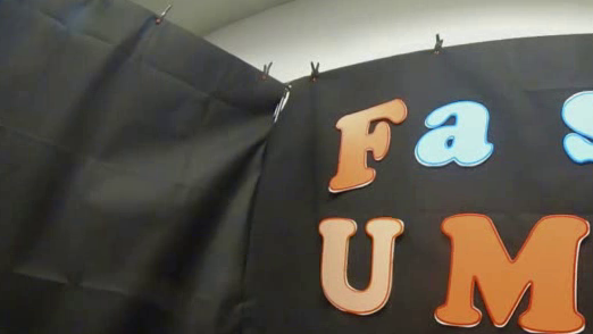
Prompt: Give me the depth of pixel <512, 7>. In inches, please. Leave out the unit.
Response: 63.9

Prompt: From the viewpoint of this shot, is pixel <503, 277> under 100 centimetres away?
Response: yes

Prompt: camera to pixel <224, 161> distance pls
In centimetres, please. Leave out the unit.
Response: 141.9

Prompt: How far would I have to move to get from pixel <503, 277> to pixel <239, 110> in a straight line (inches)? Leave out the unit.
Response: 49.6

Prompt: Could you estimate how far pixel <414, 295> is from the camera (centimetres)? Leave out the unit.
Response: 84.9

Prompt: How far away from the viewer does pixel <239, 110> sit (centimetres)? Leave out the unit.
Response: 158.1

